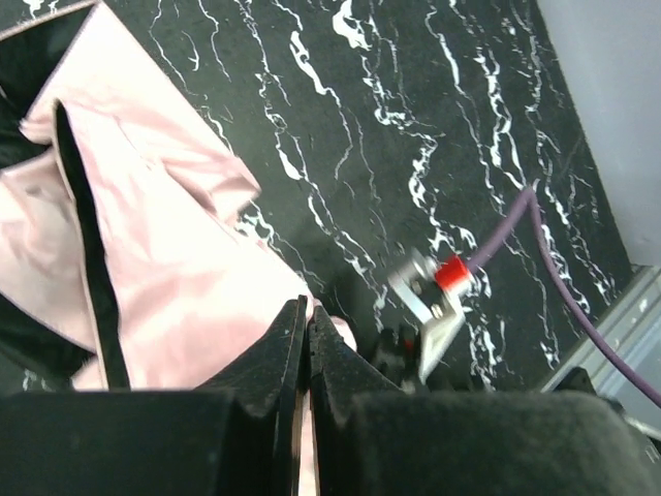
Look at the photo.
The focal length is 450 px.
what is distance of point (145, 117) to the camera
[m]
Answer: about 0.271 metres
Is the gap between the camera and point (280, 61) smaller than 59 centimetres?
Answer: yes
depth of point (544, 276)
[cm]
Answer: about 49.3 centimetres
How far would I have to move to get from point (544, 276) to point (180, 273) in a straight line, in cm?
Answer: about 40.6 centimetres
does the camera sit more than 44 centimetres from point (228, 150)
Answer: no
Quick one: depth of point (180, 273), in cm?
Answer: about 23.6 centimetres
